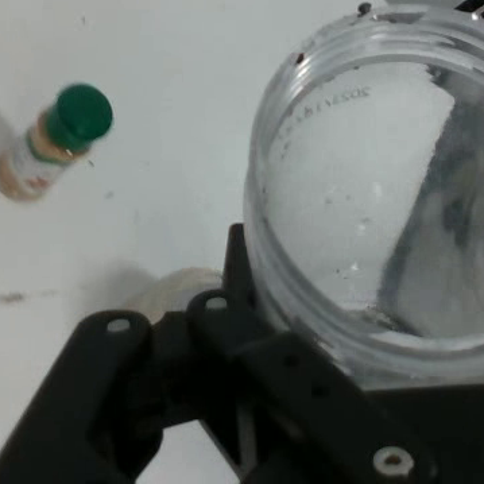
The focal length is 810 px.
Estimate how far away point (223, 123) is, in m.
0.689
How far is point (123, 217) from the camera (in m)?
0.588
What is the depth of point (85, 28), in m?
0.639
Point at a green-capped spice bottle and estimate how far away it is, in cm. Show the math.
Position in the image: (68, 127)
Endpoints: (34, 126), (72, 162)
Size in pixels = √((72 - 34)² + (162 - 126)²) = 52 px
True size ≈ 3.1 cm
Distance from the camera = focal length · true size / size in pixels = 810 · 3.1 / 52 = 48.3 cm
